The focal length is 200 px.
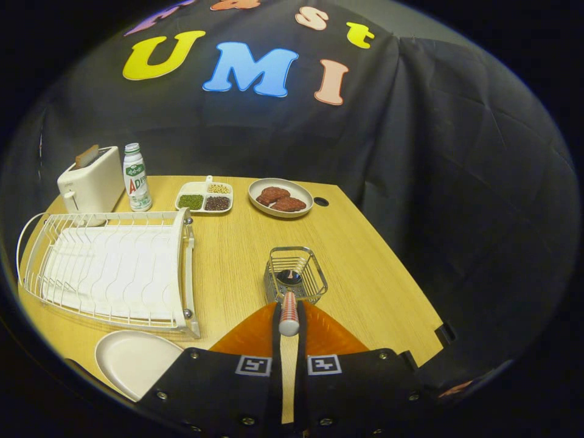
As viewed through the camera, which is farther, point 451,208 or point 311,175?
point 311,175

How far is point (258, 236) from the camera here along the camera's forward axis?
18.35 inches

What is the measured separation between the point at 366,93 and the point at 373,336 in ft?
3.713

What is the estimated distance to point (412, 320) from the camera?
302 mm

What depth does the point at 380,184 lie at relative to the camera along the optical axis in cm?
97.6

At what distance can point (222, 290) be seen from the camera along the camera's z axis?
31.2 cm

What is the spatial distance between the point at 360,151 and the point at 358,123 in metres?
0.182

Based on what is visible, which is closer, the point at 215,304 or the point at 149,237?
the point at 215,304

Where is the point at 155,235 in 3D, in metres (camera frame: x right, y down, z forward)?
(-0.287, 0.035, 0.347)

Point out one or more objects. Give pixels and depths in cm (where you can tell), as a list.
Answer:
- spoon [289, 305]
- white dish rack [111, 267]
- empty pale plate [132, 361]
- white toaster [90, 181]
- small wire basket [295, 274]
- bottle [137, 177]: 35.2 cm

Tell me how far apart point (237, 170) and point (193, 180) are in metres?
0.266

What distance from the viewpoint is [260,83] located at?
62.5 centimetres

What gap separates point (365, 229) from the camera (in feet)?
1.926

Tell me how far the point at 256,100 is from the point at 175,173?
488 millimetres

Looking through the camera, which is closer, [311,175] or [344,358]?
[344,358]

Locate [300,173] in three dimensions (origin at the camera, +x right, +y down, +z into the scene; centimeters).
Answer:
(4.4, -26.2, 96.7)

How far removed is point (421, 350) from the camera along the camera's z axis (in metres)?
0.231

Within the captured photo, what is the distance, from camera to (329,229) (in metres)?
0.552
